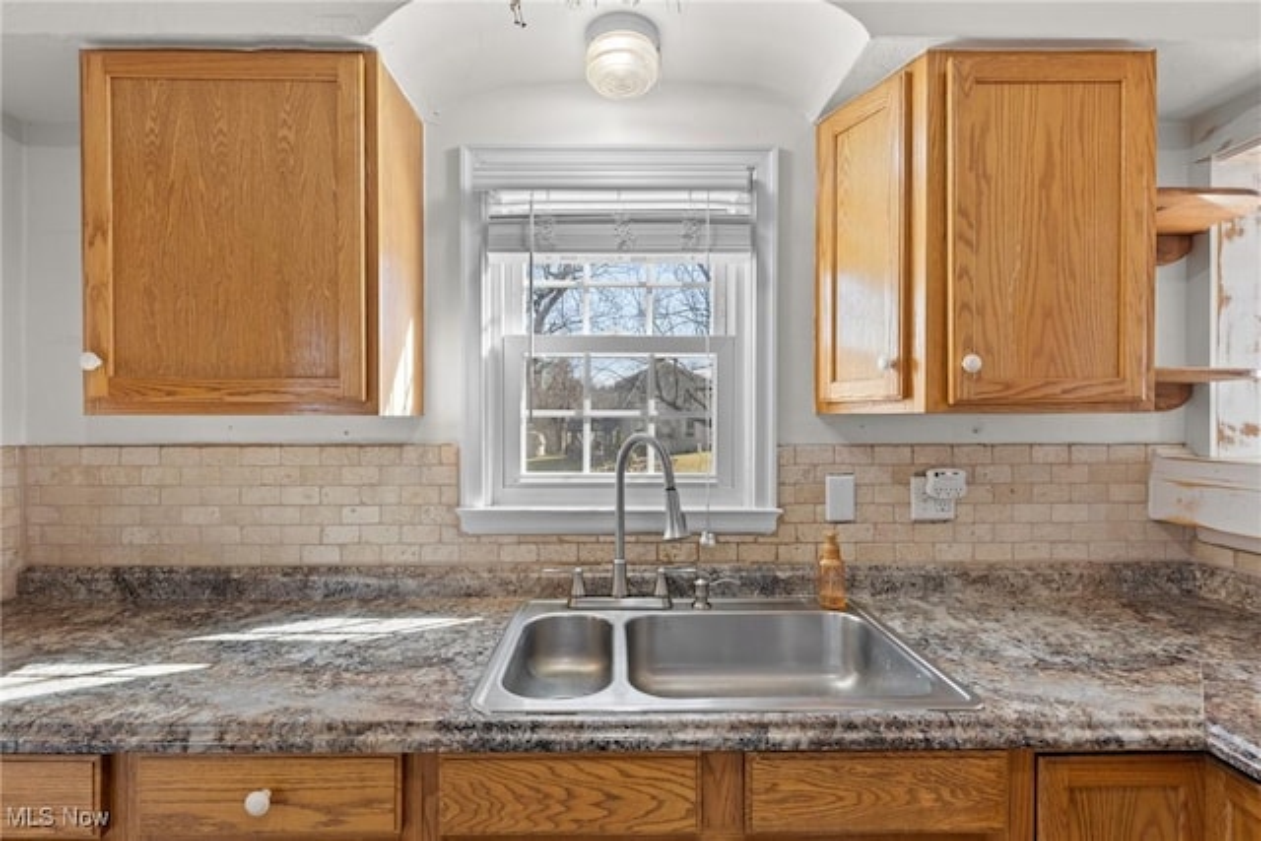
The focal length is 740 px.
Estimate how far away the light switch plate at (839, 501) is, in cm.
190.3
